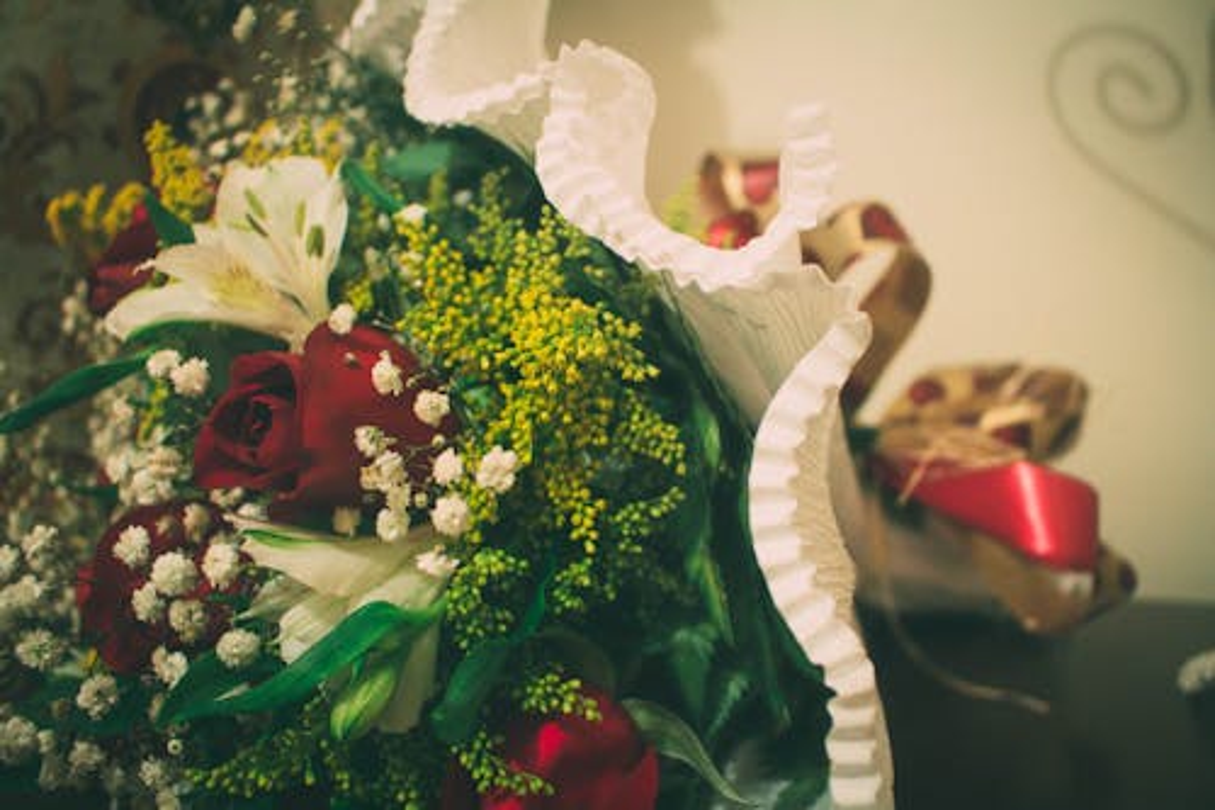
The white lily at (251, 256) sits twenty-nine centimetres from the camera.
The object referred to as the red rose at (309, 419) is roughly six centimetres long.
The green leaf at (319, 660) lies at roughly twenty-five centimetres from the camera.
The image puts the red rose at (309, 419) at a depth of twenty-six centimetres.
